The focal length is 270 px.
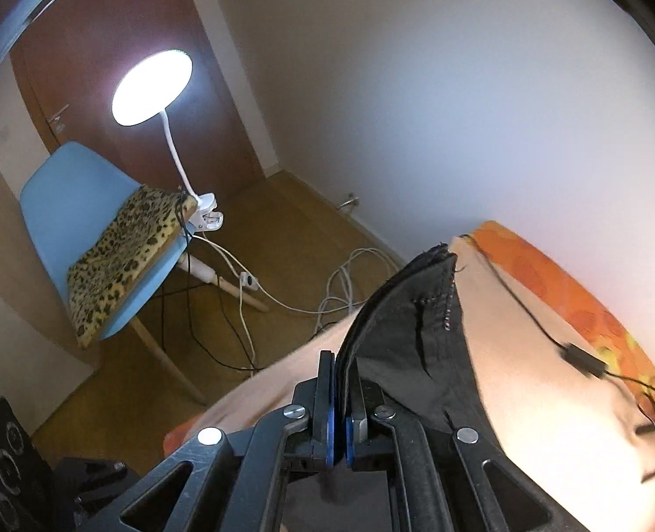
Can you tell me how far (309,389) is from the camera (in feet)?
0.30

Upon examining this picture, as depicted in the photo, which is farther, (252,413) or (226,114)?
(226,114)

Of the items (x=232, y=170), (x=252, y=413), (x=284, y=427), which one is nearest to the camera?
(x=284, y=427)

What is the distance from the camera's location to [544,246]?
0.33m

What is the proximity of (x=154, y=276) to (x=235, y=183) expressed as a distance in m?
1.03

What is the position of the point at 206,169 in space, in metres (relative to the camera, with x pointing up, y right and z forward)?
(0.502, -0.616, 1.228)

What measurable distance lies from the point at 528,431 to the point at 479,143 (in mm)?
413

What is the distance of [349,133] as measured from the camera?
67.5 cm

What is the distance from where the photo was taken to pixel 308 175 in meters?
1.12

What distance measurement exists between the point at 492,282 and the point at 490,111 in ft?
0.84

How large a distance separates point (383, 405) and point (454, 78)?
1.470ft

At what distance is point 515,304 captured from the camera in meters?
0.30

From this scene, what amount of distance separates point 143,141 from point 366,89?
41.79 inches

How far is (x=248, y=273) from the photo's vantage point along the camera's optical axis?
0.85 m

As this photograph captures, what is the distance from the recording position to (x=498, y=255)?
1.184 feet

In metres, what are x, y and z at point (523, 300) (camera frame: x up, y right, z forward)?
(-0.041, 0.268, 0.299)

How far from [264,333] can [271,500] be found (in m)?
0.78

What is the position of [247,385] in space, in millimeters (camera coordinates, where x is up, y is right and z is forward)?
(-153, -105, 317)

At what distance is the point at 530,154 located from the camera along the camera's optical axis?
0.28m

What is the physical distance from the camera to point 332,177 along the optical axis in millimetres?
939

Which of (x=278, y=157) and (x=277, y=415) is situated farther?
(x=278, y=157)

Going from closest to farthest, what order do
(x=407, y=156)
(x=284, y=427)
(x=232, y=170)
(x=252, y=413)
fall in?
(x=284, y=427) → (x=252, y=413) → (x=407, y=156) → (x=232, y=170)

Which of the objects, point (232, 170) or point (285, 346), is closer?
point (285, 346)
